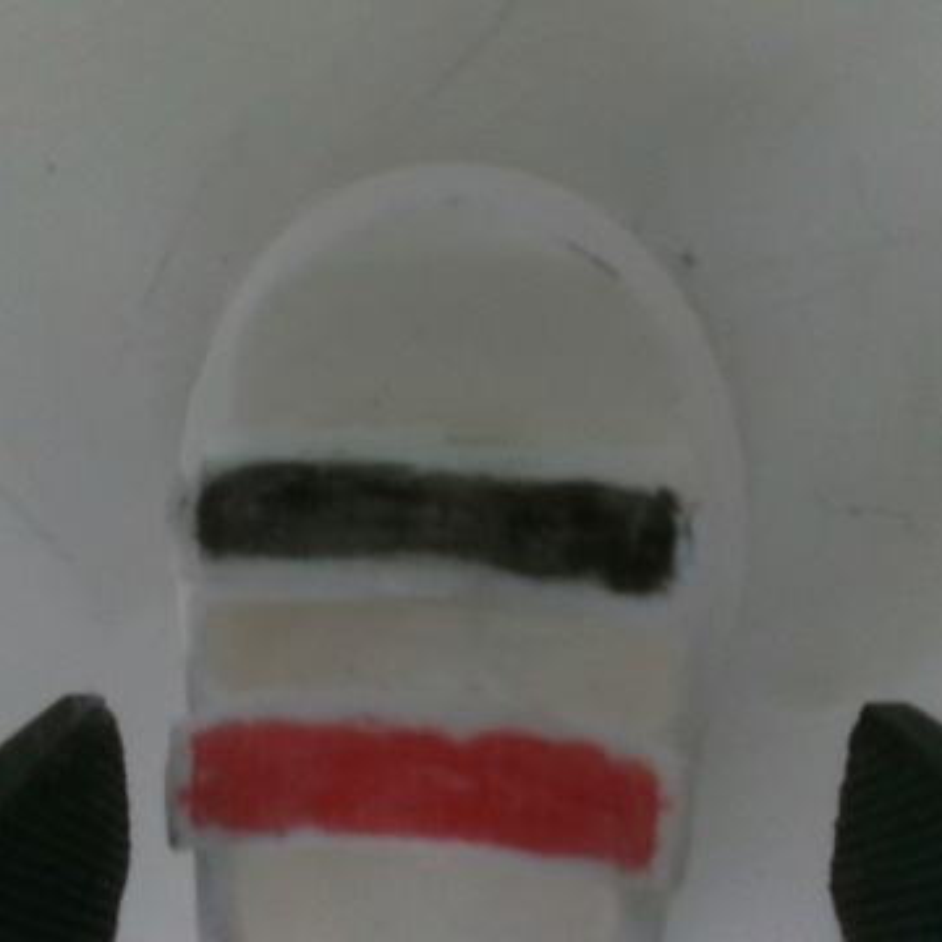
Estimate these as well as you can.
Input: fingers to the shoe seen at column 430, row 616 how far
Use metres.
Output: My estimate: 0.025 meters.
